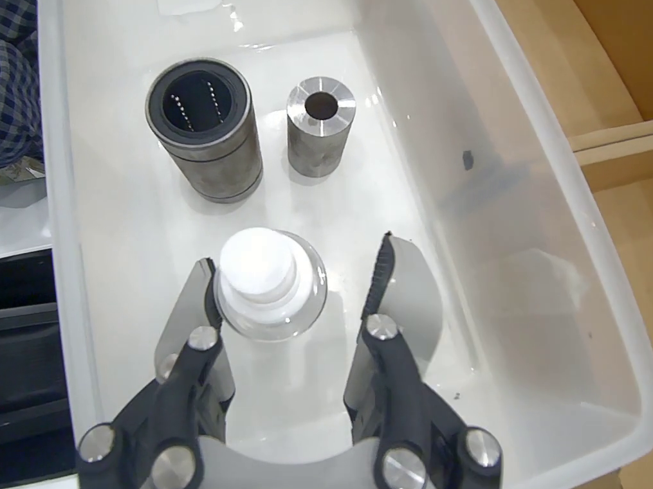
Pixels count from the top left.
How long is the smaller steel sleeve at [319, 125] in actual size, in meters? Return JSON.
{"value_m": 0.059}
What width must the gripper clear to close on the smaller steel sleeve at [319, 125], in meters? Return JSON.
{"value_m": 0.036}
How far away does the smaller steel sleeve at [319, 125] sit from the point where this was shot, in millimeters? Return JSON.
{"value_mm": 166}
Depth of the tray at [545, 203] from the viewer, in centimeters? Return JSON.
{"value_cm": 12.0}
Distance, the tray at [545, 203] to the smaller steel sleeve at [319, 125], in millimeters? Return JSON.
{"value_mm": 113}
